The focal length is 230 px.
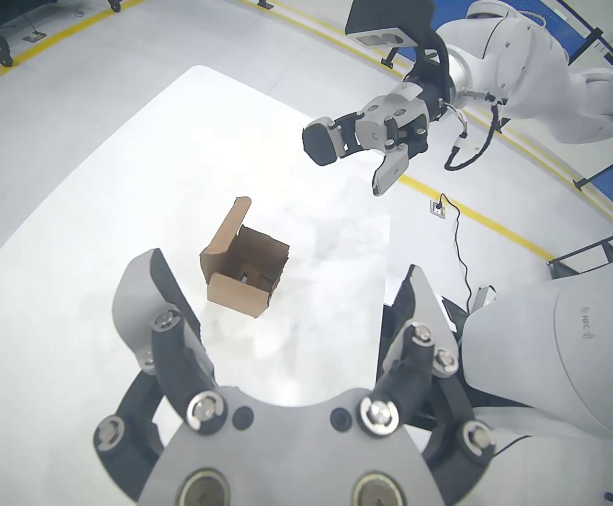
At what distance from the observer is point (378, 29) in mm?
172

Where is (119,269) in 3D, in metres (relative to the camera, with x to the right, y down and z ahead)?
(-0.250, 0.017, 0.321)

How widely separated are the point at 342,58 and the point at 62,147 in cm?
244.3

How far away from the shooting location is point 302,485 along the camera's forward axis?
0.148ft

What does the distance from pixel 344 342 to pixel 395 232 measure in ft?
3.741

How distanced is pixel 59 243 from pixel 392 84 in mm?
2914

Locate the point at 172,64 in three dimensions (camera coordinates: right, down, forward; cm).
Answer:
(-80.7, -128.5, 144.6)

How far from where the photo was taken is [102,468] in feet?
0.755

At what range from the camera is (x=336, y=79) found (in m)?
1.961

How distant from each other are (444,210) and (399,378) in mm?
1845

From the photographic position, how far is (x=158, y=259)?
9.5 centimetres

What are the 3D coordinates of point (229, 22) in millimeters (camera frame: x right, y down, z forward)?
(-561, -2056, 1879)

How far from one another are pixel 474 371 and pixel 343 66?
8.693 ft

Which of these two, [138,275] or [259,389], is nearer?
[138,275]

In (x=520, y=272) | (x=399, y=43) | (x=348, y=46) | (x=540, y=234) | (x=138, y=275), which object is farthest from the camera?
(x=348, y=46)

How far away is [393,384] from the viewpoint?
0.065 metres

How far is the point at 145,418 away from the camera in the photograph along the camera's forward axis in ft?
0.231

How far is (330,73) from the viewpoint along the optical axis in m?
1.979

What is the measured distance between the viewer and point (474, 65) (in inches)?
8.61

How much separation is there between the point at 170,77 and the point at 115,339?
175.5 centimetres

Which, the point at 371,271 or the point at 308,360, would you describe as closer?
the point at 308,360

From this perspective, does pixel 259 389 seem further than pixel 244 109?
No

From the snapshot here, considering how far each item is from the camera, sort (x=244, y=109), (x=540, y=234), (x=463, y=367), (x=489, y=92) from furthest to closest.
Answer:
(x=540, y=234), (x=244, y=109), (x=463, y=367), (x=489, y=92)
